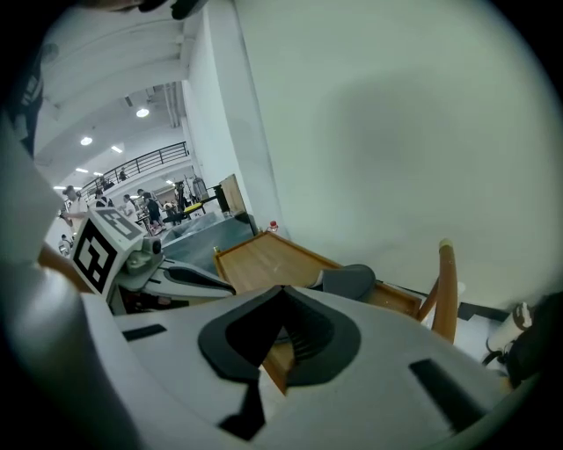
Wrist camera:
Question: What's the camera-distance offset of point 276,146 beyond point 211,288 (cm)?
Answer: 45.2 cm

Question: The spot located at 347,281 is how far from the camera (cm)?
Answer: 25.6 cm

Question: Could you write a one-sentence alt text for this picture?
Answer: A fisheye view over a pale gripper shows a wooden tray-like surface beside a plain wall, with people in a large bright room in the background.

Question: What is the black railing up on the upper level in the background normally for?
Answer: It is normally there to keep people from falling off the edge of the upper level.

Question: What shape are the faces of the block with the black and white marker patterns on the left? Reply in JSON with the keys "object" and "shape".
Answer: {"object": "block with black and white marker patterns", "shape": "square"}

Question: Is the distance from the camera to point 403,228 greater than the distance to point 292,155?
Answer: no

